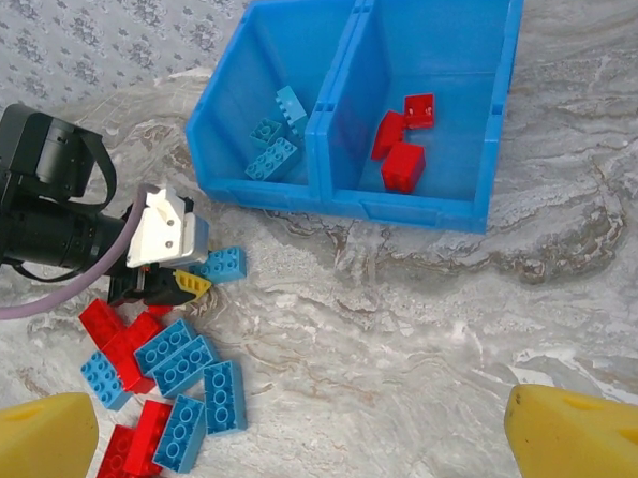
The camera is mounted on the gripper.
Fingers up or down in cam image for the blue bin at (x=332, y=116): up
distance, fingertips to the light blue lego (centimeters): 37.5
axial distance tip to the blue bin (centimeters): 32.8
